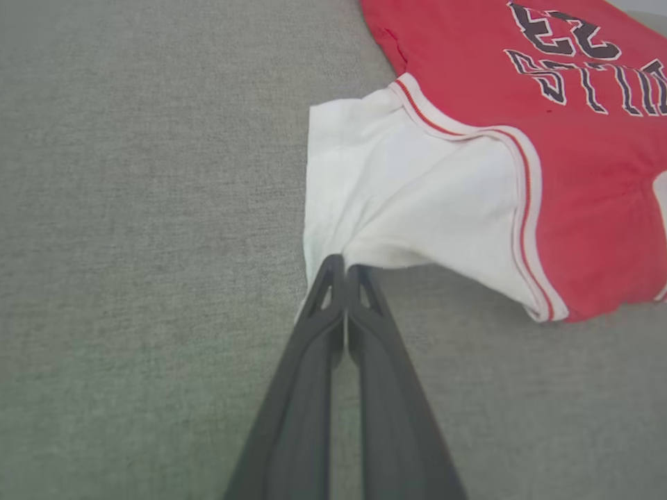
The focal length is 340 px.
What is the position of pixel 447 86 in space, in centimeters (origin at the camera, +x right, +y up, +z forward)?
(7.4, 10.7, 21.1)

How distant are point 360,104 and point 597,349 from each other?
17.3 cm

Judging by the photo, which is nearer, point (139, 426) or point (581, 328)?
point (139, 426)

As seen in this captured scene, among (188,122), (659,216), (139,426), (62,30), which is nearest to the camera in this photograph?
(139,426)

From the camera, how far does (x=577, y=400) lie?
13.4 centimetres

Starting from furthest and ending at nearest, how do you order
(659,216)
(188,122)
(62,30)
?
(62,30)
(188,122)
(659,216)

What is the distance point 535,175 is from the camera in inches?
5.50

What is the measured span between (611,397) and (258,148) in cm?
20.1

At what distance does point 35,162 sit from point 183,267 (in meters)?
0.096

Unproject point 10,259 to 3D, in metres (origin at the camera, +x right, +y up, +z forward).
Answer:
(-0.131, -0.004, 0.142)

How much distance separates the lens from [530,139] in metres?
0.145

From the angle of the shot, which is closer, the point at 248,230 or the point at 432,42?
the point at 248,230

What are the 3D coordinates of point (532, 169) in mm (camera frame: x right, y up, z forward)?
(87, 35, 140)

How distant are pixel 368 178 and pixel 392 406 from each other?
0.118 meters

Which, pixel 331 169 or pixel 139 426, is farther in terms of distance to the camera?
pixel 331 169

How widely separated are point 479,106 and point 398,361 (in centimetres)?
19.2

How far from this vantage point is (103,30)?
0.223 metres

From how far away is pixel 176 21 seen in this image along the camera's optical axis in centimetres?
23.4

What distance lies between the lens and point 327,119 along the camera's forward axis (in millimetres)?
186

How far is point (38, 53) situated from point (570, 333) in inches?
13.21

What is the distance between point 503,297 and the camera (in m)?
0.149

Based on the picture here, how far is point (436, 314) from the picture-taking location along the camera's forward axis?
14.4 cm

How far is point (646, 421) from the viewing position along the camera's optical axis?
0.133 meters
